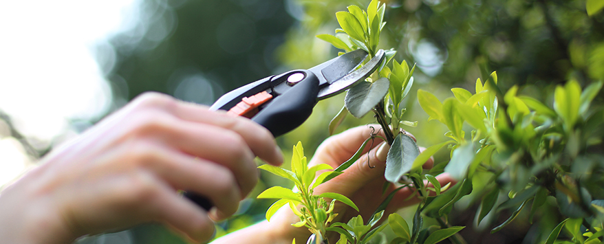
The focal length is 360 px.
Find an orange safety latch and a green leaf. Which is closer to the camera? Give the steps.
Orange safety latch: pixel (250, 105), depth ~ 27.8 cm
Green leaf: pixel (400, 157), depth ~ 24.1 cm
Comparison: 24.1 < 27.8
Closer to the camera: green leaf
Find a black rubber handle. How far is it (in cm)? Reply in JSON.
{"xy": [275, 112], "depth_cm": 25.8}
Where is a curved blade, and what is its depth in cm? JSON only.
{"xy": [352, 77], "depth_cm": 27.5}
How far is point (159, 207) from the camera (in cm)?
20.9
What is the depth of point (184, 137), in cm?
22.7
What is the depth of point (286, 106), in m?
0.259
